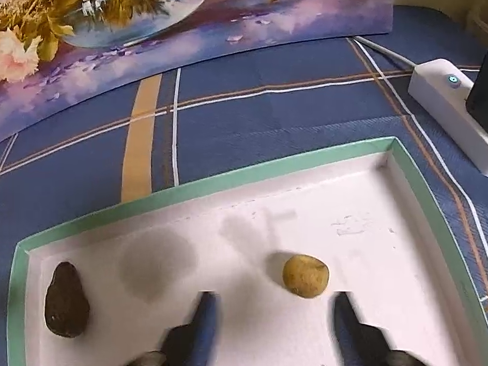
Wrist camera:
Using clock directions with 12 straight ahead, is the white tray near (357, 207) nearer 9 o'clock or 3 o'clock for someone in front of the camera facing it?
9 o'clock

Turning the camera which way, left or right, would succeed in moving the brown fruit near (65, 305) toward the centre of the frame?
left

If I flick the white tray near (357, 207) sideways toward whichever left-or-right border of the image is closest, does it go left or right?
right

